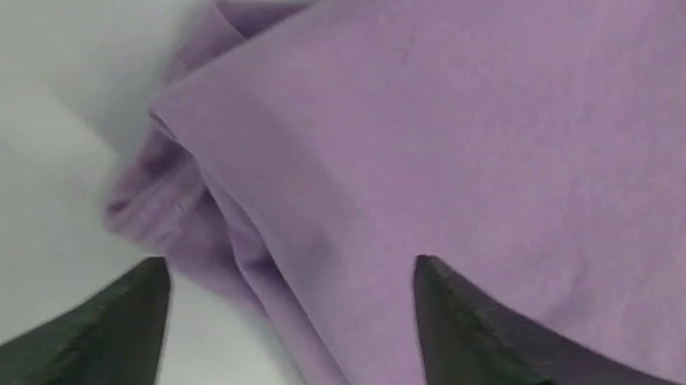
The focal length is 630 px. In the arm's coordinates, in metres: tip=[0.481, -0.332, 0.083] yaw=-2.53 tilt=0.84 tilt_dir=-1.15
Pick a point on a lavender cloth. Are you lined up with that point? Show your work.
Lavender cloth: pixel (553, 105)
Spot straight below the gripper: (258, 245)
Error right in the image ≈ 0.105 m
Error up in the image ≈ 0.046 m
Image right, in the arm's axes = (cos(yaw), sin(yaw)) = (cos(-2.53), sin(-2.53)) = (-0.819, -0.574)
Image up, in the arm's axes = (-sin(yaw), cos(yaw)) = (0.574, -0.819)
Move = error right × image right + error up × image up = 0.105 × (-0.819, -0.574) + 0.046 × (0.574, -0.819) = (-0.060, -0.098) m
Target = tip + move = (0.481, -0.332) + (-0.060, -0.098) = (0.421, -0.430) m
Length of the move = √((-0.060)² + (-0.098)²) = 0.115 m
Lined up (within 0.02 m)? 0.115 ≥ 0.02, so no
